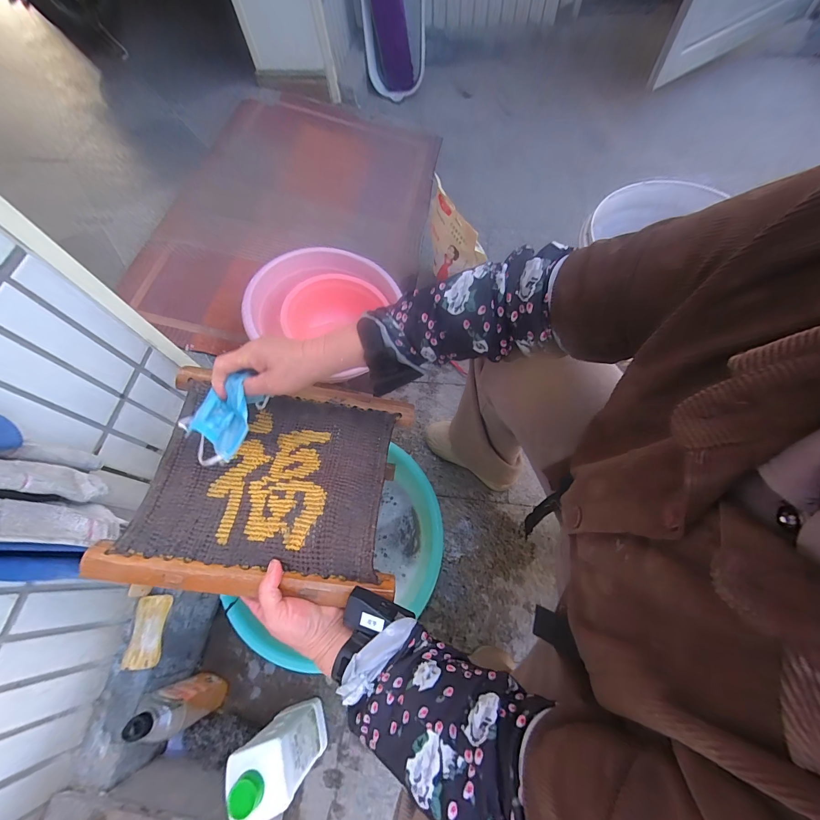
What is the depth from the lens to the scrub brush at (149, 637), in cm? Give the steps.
Edges: (158, 594), (137, 671)
Physical span parallel to the image plane: about 14.0 cm
Span in the image = sqrt((158 - 137)^2 + (671 - 594)^2) = 80 px
Focal length: about 350 px
Depth = focal length * physical span / span in the image = 350 * 14.0 / 80 = 61.2 cm
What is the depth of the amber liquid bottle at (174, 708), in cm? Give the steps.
Edges: (122, 739), (222, 678)
Physical span parallel to the image plane: about 20.0 cm
Span in the image = sqrt((222 - 122)^2 + (739 - 678)^2) = 117 px
Depth = focal length * physical span / span in the image = 350 * 20.0 / 117 = 59.8 cm
